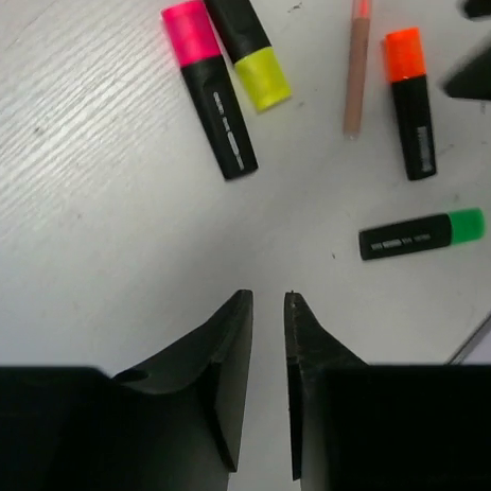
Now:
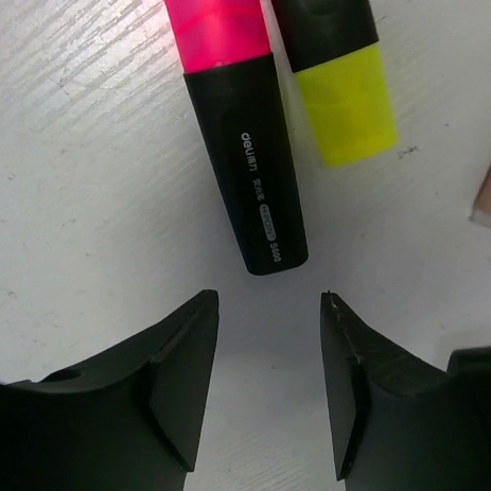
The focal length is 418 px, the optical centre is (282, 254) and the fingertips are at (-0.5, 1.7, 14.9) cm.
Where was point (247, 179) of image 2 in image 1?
[219, 119]
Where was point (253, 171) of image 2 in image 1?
[222, 114]
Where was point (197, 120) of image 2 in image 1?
[189, 92]
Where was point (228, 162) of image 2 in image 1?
[208, 110]
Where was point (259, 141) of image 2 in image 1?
[223, 96]
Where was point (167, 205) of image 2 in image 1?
[177, 150]
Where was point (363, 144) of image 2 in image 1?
[275, 95]
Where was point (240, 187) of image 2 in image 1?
[216, 123]
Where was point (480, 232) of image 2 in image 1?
[349, 145]
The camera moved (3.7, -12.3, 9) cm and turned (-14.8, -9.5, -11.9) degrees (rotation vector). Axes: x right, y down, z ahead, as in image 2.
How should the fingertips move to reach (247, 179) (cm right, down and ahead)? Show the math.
Match in image 1: (219, 119)
Lens distortion: small
Corrected for the turn = (219, 119) rotated by (14.8, 9.5, 11.9) degrees = (330, -17)
Parallax in y = -17 − 179 = -196 px
Pixels from centre = -17 − 254 = -271 px
Depth = (focal length × move down − pixels from centre × move ahead) ÷ parallax = (418 × (-12.3) − (-271) × 9) ÷ (-196) = (-5141.4 − (-2439)) ÷ (-196) = -2702.4 ÷ (-196) = 13.8 cm
Right of the camera = (x − centre x) × depth ÷ focal length = (247 − 282) × 13.8 ÷ 418 = -1.2 cm
Down from the camera = (y − centre y) × depth ÷ focal length = (179 − 254) × 13.8 ÷ 418 = -2.5 cm
Offset = (right, down, depth) − fingertips = (-1.2, -2.5, 13.8) − (-0.5, 1.7, 14.9) = (-0.7, -4.2, -1.1) cm
If I closed now, would that point be between the fingertips? no
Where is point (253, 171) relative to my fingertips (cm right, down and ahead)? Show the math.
Match in image 1: (222, 114)
Lens distortion: small
Corrected for the turn = (222, 114) rotated by (14.8, 9.5, 11.9) degrees = (335, -23)
Parallax in y = -23 − 171 = -194 px
Pixels from centre = -23 − 254 = -277 px
Depth = (focal length × move down − pixels from centre × move ahead) ÷ parallax = (418 × (-12.3) − (-277) × 9) ÷ (-194) = (-5141.4 − (-2493)) ÷ (-194) = -2648.4 ÷ (-194) = 13.7 cm
Right of the camera = (x − centre x) × depth ÷ focal length = (253 − 282) × 13.7 ÷ 418 = -1.0 cm
Down from the camera = (y − centre y) × depth ÷ focal length = (171 − 254) × 13.7 ÷ 418 = -2.7 cm
Offset = (right, down, depth) − fingertips = (-1.0, -2.7, 13.7) − (-0.5, 1.7, 14.9) = (-0.5, -4.4, -1.2) cm
If I closed now, would that point be between the fingertips? no
